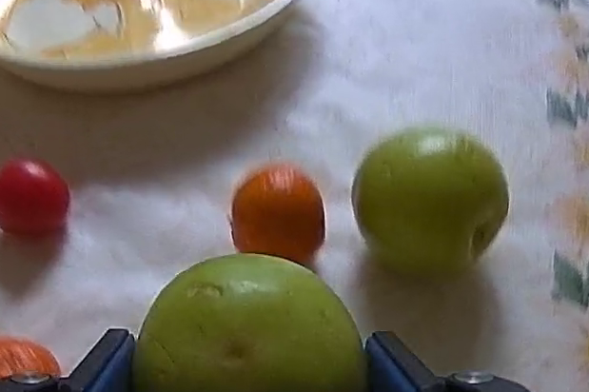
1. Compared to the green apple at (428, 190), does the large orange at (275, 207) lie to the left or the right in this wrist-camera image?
left
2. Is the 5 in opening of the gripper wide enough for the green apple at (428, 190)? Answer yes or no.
yes
